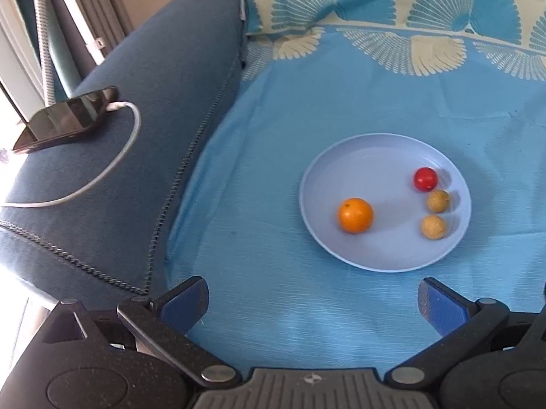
Regardless of apparent size in the photo, which is smaller, the round pale-blue plastic plate near (373, 168) or the small orange near (357, 214)?
The small orange.
Which vertical direction in the frame gets the small orange near (357, 214) over to the phone?
Up.
So if the phone near (56, 124) were to go to where the red cherry tomato near (426, 177) is, what's that move in the camera's left/right, up/down and forward/back? Round it.
42 cm to the right, 6 cm down, 9 cm forward.
Getting the phone to the round pale-blue plastic plate near (373, 168) means moving it which way on screen, right or left?
Right.
Looking at the picture, would you say the phone is left or right of the small orange near (357, 214)?
Left.
